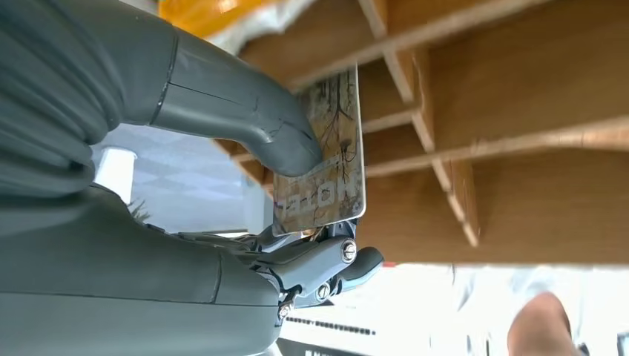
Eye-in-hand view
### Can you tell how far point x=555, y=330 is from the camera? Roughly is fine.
Its depth is about 23 in.

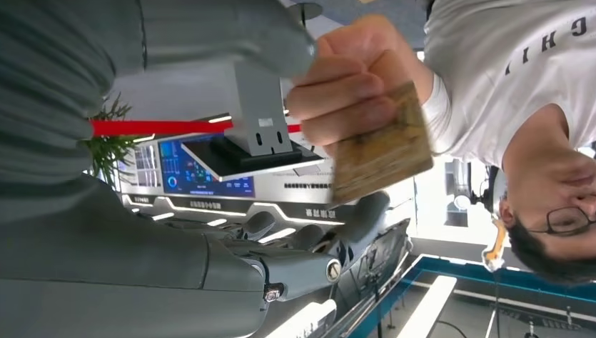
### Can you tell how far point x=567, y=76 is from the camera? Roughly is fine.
Its depth is about 20 in.

